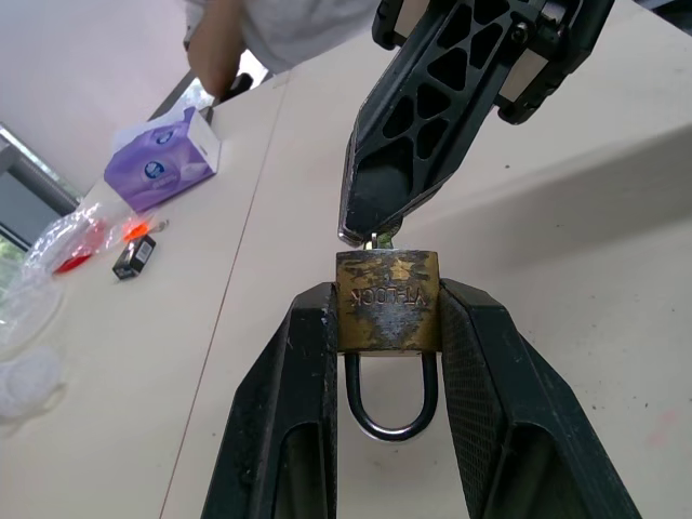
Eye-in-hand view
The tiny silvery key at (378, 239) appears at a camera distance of 11 centimetres.
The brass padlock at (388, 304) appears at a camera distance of 9 centimetres.
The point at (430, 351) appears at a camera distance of 9 centimetres.
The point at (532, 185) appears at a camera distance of 25 centimetres.
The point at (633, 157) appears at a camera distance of 23 centimetres.
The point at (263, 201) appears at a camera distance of 39 centimetres.
